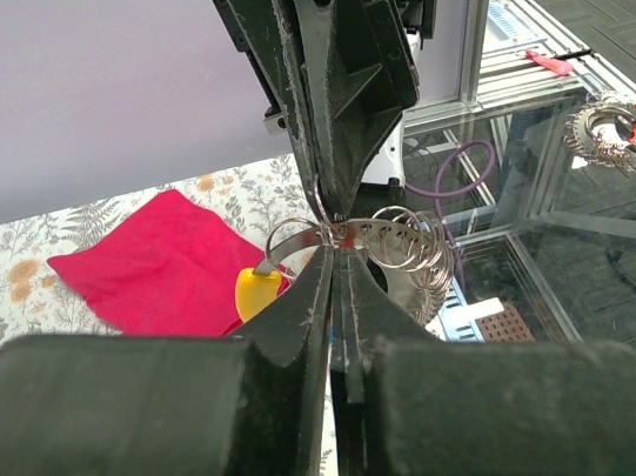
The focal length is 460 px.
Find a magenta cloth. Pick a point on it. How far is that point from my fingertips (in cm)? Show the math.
Where the fingertips would meet: pixel (330, 257), depth ~ 14.9 cm
Magenta cloth: pixel (158, 279), depth ~ 62.3 cm
Ahead = object depth - fingertip depth = 62.3 - 14.9 = 47.4 cm
Right of the fingertips ~ -24.9 cm
Down from the fingertips ~ 9.0 cm
Distance = sqrt(ahead**2 + right**2 + down**2) = sqrt(47.4**2 + (-24.9)**2 + 9.0**2) = 54.3 cm
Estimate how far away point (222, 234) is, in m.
0.675
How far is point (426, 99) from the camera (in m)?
0.856
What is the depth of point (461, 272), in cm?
60.9
